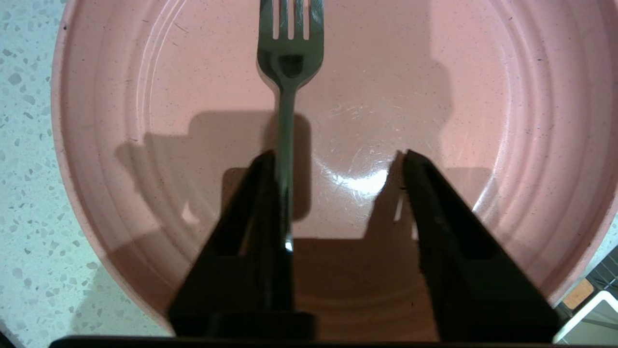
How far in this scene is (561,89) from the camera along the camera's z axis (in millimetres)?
112

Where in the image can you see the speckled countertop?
(24, 193)

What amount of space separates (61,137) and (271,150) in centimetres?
6.9

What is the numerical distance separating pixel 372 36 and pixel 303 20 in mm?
26

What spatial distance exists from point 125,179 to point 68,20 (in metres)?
0.054

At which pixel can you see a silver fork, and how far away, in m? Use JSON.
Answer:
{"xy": [289, 63], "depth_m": 0.116}

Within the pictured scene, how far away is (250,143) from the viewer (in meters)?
0.120

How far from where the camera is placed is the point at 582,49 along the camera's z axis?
107 millimetres

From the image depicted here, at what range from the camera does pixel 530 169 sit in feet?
0.385

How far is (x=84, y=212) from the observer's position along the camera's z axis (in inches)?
4.11

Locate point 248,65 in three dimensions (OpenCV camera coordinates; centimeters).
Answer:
(-2.3, -4.3, 11.8)

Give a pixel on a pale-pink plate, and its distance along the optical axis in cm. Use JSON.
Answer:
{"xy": [434, 96], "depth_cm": 11.9}

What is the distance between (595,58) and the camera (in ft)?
0.347

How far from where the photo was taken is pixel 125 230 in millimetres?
112

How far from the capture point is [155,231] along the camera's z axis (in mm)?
116

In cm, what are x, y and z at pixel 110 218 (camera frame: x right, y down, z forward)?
(-7.0, 1.4, 11.0)
